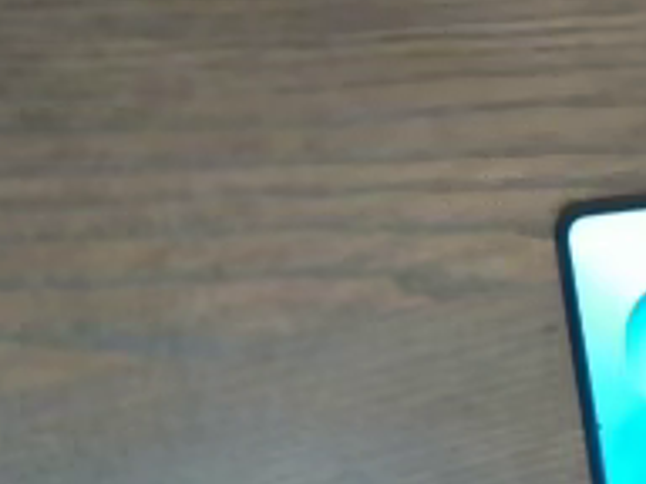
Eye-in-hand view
The camera depth at point <506, 99> is 37.5cm.
The camera depth at point <442, 179> is 36.7cm.
The camera depth at point <243, 337> is 34.9cm.
The camera depth at point <516, 18> is 38.0cm.
The camera depth at point <556, 45> is 38.1cm.
